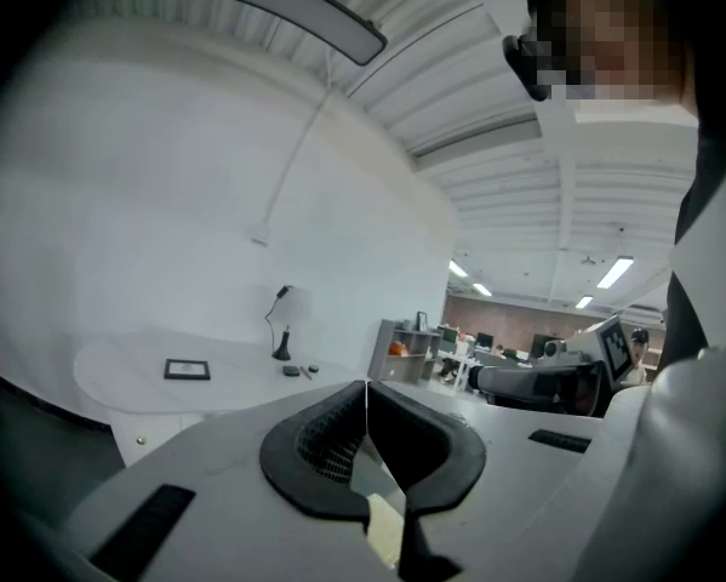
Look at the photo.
[INFO] deeper of the spot at pixel (x=222, y=226) and the spot at pixel (x=376, y=209): The spot at pixel (x=376, y=209).
[INFO] the spot at pixel (x=353, y=234) camera depth: 1190 mm.
[INFO] depth reading for the spot at pixel (x=222, y=342): 742 mm.
[INFO] the spot at pixel (x=347, y=176) depth from viewpoint: 1102 mm.
[INFO] Euclidean distance the spot at pixel (x=238, y=266) to the spot at pixel (x=417, y=360): 1682 mm.
[INFO] range the spot at pixel (x=347, y=176) to the spot at pixel (x=353, y=234): 398 mm.
[INFO] distance camera to the spot at pixel (x=238, y=266): 796 mm.
[INFO] dist the spot at pixel (x=222, y=342) to the spot at pixel (x=376, y=209): 1278 mm.
